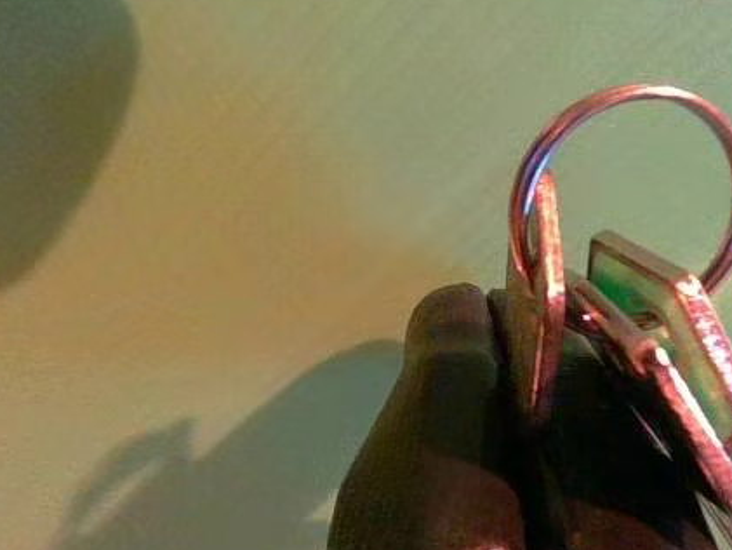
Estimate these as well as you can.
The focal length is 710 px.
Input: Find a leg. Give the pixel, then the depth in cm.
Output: Can't see any leg.
Input: Need to know if the keys near (637, 310) is further from the camera than the surface at (131, 126).
Output: No.
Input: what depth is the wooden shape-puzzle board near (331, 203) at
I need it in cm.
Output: No wooden shape-puzzle board visible.
